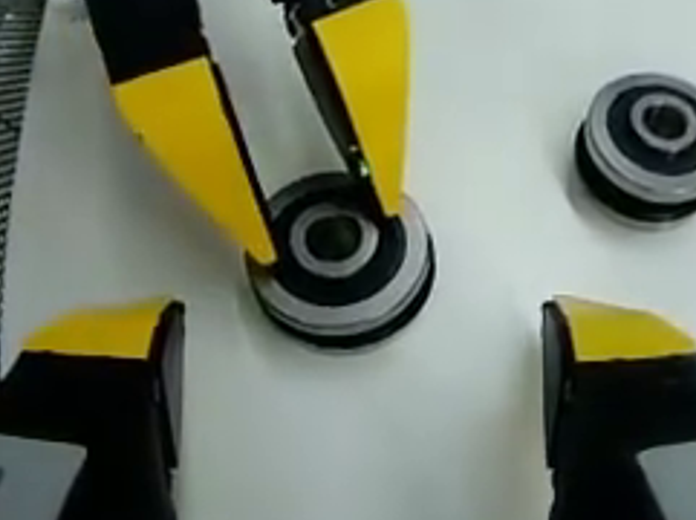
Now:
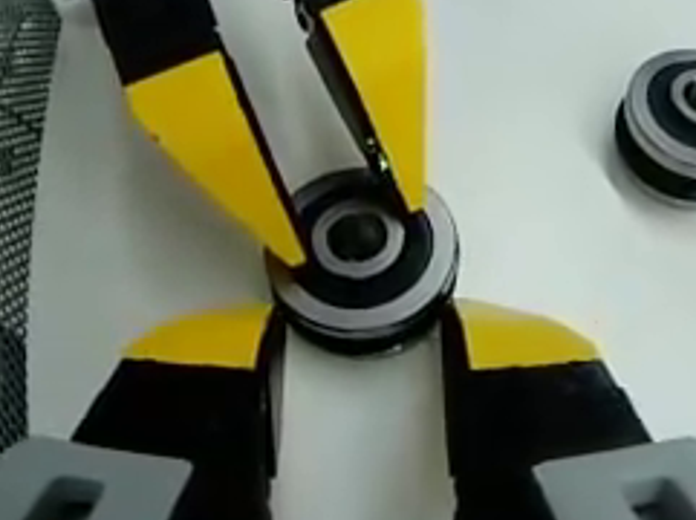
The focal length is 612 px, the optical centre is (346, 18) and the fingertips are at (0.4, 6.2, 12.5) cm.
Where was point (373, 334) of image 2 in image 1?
[346, 330]
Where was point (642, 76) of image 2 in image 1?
[603, 98]
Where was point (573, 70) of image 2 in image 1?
[540, 87]
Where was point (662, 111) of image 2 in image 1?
[621, 134]
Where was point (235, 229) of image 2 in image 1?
[212, 228]
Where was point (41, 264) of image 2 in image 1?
[16, 260]
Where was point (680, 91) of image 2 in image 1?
[639, 114]
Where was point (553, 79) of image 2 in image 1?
[520, 94]
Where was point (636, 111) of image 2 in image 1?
[595, 132]
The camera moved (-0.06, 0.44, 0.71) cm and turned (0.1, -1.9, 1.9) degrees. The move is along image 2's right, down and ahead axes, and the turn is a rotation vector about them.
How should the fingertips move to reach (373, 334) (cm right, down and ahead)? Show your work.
Match in image 1: (346, 330)
Lens distortion: too large to triangulate
Estimated depth ≈ 11.0 cm
Right of the camera ≈ 0.5 cm
Down from the camera ≈ 6.3 cm
Offset = (right, down, depth) - fingertips = (0.5, 6.3, 11.0) - (0.4, 6.2, 12.5) = (0.1, 0.1, -1.5) cm
Between the fingers? yes
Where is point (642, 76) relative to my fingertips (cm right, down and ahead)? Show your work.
Match in image 1: (603, 98)
Lens distortion: large, but it mostly cancels out here
Without the rotation = (603, 98) rotated by (-0.1, 1.9, -1.9) degrees = (630, 91)
Shift in y = 91 - 76 = 15 px
Pixels from centre = 91 - 18 = 73 px
Depth = (focal length * move down - pixels from centre * move ahead) / shift = (612 * 0.44 - 73 * 0.71) / 15 = (269.28 - 51.83) / 15 = 217.45 / 15 = 14.5 cm
Right of the camera ≈ 7.7 cm
Down from the camera ≈ 1.5 cm
Offset = (right, down, depth) - fingertips = (7.7, 1.5, 14.5) - (0.4, 6.2, 12.5) = (7.3, -4.7, 2.0) cm
Between the fingers? no
